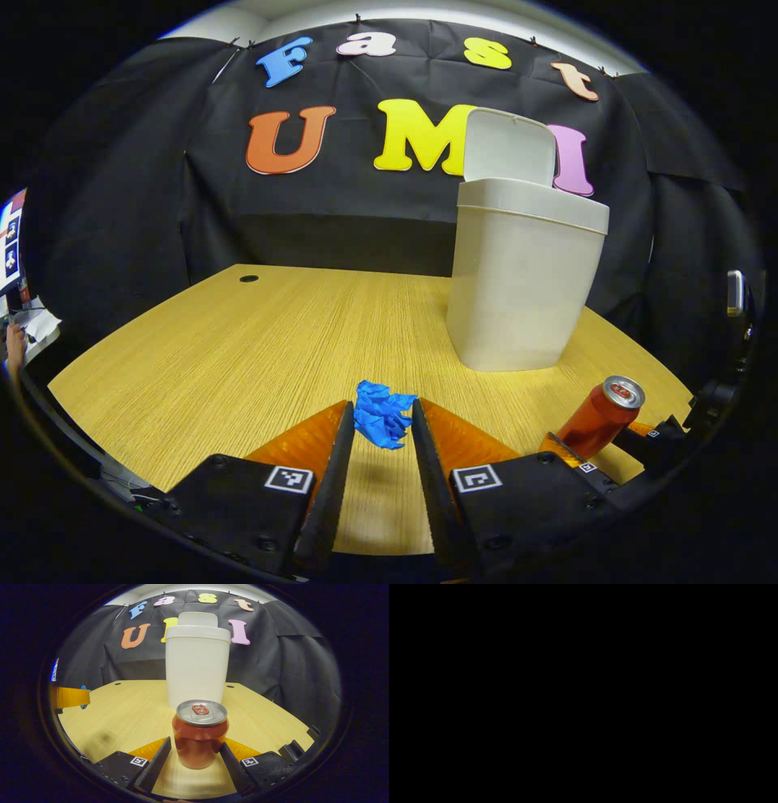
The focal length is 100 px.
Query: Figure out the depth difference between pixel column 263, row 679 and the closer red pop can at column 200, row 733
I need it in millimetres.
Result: 595 millimetres farther.
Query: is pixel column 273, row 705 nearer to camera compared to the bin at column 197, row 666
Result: no
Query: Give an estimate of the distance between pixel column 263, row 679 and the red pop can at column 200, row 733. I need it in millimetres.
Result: Just about 859 millimetres.
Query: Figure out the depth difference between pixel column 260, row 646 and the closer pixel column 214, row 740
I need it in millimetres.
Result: Around 501 millimetres, I think.
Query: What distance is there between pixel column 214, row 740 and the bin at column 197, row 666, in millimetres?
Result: Around 223 millimetres, point to point.
